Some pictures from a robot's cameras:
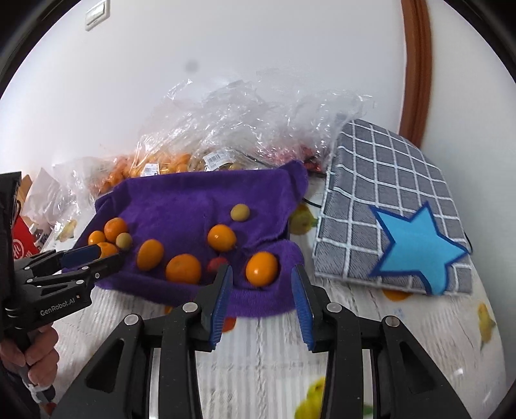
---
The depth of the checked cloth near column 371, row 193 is twenty-six centimetres.
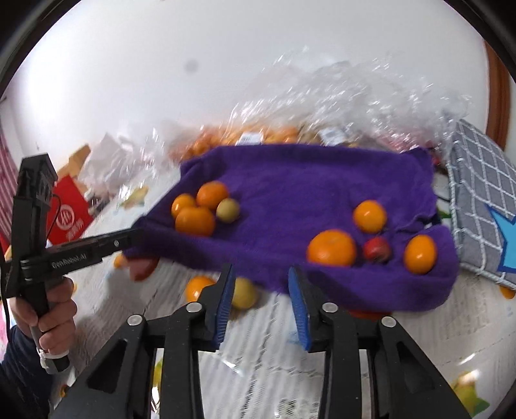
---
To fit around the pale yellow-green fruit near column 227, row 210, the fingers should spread three centimetres.
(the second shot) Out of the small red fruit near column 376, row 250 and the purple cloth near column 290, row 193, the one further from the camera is the purple cloth.
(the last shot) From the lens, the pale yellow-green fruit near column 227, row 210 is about twenty-two centimetres away.
